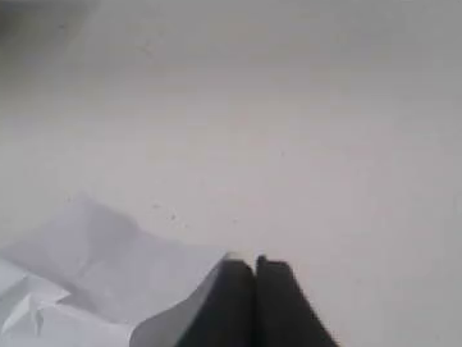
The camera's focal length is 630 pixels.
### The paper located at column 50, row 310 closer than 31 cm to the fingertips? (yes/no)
Yes

